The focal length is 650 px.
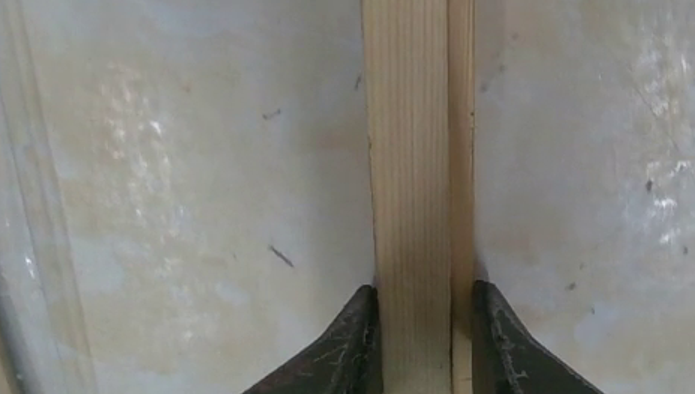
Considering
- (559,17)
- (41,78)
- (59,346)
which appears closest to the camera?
(559,17)

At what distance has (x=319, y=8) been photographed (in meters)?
0.132

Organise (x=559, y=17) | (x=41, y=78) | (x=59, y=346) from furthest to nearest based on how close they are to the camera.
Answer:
(x=59, y=346)
(x=41, y=78)
(x=559, y=17)

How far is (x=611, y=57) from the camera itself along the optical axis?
125 millimetres

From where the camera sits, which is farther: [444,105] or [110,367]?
[110,367]

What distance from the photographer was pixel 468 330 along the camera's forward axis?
0.455 ft

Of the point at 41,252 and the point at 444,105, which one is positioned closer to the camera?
the point at 444,105

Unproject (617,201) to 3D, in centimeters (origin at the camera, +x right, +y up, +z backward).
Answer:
(5.9, -0.1, -13.4)

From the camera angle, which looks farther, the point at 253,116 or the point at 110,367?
the point at 110,367

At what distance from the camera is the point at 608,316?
0.143 metres

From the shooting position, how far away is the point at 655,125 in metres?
0.127

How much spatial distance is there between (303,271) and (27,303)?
0.218 feet

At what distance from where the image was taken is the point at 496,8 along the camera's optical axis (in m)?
0.125

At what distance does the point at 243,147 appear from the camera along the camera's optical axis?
0.473 ft

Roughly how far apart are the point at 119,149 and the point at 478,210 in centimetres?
7.9

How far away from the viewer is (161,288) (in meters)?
0.159

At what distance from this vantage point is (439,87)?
0.123m

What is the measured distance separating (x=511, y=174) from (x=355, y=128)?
0.035 meters

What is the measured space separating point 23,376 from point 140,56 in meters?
0.088

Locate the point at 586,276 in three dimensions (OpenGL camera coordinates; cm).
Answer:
(5.4, -1.8, -14.1)

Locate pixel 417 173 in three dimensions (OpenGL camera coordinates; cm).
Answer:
(1.4, 0.5, -12.8)

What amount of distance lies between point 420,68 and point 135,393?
4.32 inches
